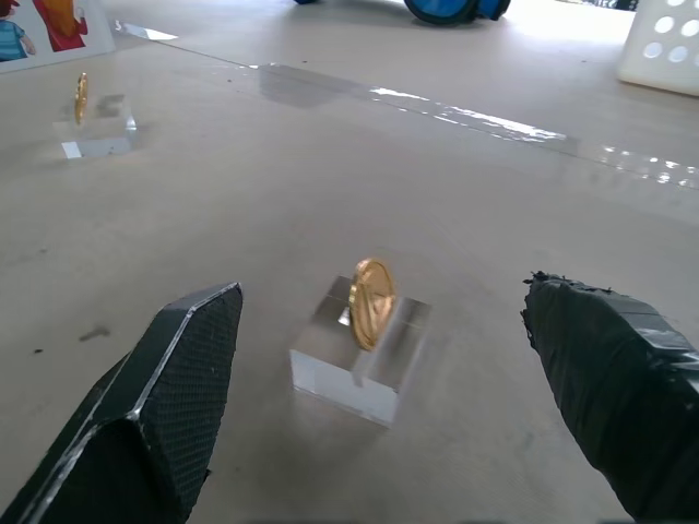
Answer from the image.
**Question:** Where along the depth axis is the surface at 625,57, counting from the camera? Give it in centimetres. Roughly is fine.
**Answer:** 31

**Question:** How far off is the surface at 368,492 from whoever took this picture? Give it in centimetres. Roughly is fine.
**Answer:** 10

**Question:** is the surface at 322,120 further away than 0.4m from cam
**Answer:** No

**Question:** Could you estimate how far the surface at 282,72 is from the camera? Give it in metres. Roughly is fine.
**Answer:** 0.32

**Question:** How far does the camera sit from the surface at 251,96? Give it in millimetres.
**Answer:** 287

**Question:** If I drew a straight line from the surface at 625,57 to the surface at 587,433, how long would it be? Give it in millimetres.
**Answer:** 333

